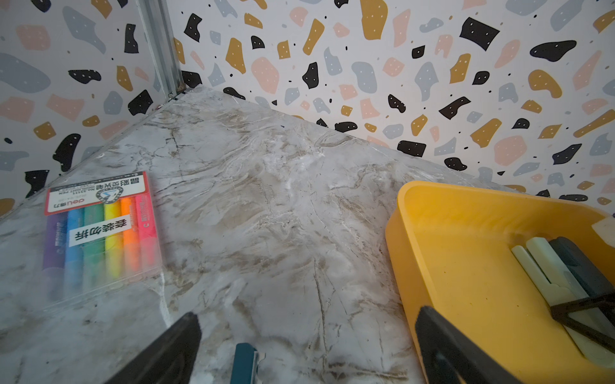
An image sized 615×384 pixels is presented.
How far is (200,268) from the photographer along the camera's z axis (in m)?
0.227

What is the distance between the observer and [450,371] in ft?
0.243

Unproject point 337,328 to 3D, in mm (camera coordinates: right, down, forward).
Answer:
(34, 120, 216)

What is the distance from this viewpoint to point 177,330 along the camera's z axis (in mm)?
82

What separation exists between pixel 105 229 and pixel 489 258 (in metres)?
0.470

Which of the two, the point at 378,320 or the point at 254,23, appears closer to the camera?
the point at 378,320

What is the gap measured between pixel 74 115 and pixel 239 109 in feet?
0.784

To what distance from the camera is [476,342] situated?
0.748ft

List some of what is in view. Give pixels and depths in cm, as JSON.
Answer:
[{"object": "rainbow highlighter packet", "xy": [100, 225], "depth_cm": 22.0}, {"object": "dark teal pliers", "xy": [244, 362], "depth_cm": 16.8}]

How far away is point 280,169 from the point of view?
0.341 meters

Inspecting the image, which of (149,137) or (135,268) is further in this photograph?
(149,137)

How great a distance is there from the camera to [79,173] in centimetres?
27.1

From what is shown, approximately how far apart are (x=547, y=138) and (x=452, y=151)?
0.470ft

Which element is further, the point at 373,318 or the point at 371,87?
the point at 371,87

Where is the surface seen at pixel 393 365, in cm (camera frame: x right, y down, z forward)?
(8.6, 14.7, 20.5)

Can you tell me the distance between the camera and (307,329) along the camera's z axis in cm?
21.1

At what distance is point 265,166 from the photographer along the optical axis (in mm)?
339

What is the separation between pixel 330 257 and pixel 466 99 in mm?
353
